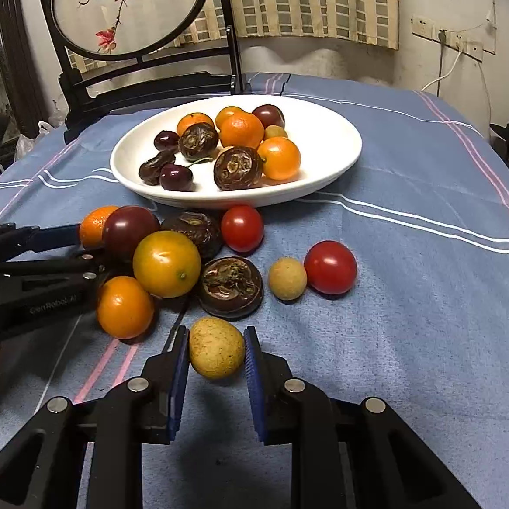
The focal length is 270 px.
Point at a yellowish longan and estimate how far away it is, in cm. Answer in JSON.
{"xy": [216, 348], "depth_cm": 10.9}
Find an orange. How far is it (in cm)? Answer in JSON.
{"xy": [124, 306], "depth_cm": 13.3}
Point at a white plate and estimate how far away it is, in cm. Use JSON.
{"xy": [346, 143], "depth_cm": 22.1}
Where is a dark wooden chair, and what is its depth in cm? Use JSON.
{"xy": [157, 88], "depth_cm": 40.0}
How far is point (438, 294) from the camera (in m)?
0.133
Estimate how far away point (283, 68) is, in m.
0.825
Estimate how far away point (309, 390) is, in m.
0.073
